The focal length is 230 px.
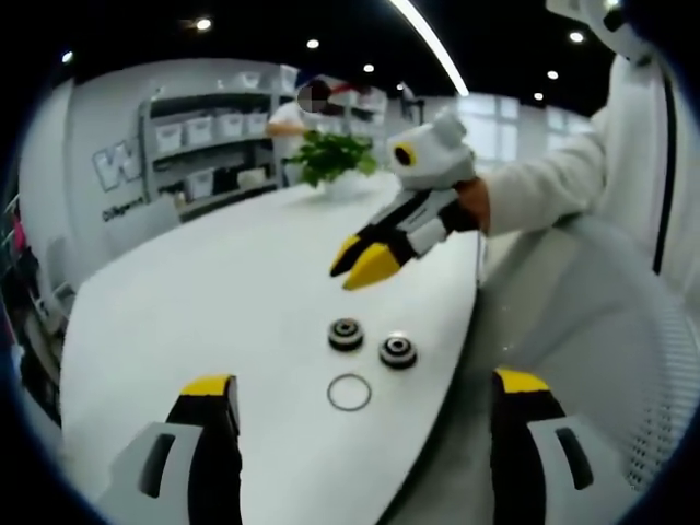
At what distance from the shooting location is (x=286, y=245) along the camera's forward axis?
55.5 centimetres

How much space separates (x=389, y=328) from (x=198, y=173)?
237.3 cm

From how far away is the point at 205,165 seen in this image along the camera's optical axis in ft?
6.616

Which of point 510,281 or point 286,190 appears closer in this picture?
point 510,281

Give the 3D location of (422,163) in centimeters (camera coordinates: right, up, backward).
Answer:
(6.1, 9.9, -19.9)

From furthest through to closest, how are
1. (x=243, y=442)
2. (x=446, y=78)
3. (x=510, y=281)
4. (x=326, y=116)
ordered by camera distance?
(x=446, y=78) > (x=326, y=116) > (x=510, y=281) > (x=243, y=442)

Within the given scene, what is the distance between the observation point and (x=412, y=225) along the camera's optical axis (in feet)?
0.642

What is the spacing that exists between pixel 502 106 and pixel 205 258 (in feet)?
17.415

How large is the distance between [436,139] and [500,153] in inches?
191.41

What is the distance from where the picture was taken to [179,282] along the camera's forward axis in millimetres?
426

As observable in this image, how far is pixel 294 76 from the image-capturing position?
204.5 cm

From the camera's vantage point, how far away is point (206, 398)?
0.235 ft

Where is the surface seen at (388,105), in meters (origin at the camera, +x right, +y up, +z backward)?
(0.680, 3.574, -4.191)

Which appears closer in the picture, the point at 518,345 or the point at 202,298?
the point at 518,345

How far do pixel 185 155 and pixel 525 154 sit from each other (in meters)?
5.436

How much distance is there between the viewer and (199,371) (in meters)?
0.227

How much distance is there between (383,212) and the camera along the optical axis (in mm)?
251

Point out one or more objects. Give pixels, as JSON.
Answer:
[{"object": "ring", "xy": [348, 392]}]
